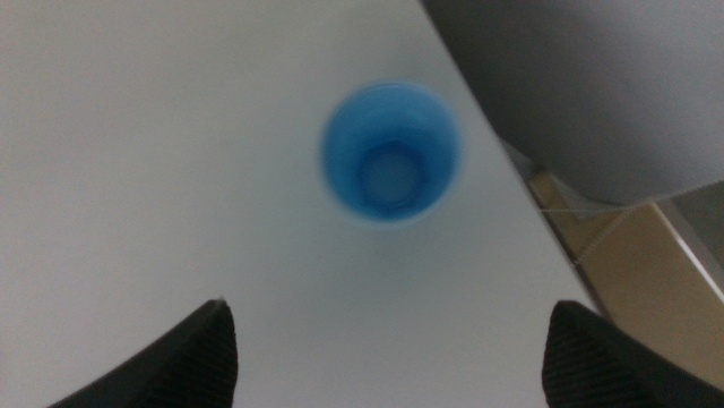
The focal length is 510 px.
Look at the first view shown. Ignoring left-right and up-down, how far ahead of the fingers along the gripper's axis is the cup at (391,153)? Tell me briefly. 20.8 centimeters more.
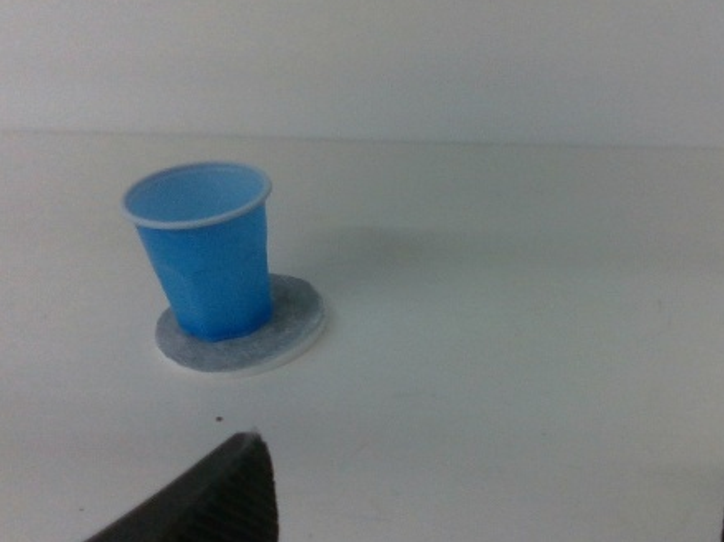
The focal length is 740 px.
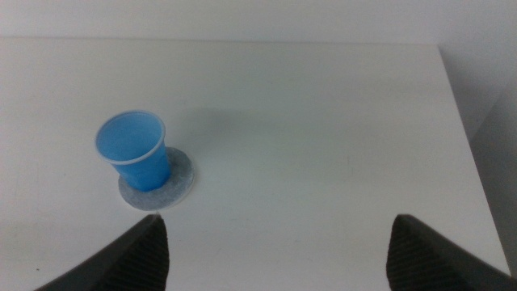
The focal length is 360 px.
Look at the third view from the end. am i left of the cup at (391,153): Yep
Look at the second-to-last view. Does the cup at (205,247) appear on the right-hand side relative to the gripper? Nope
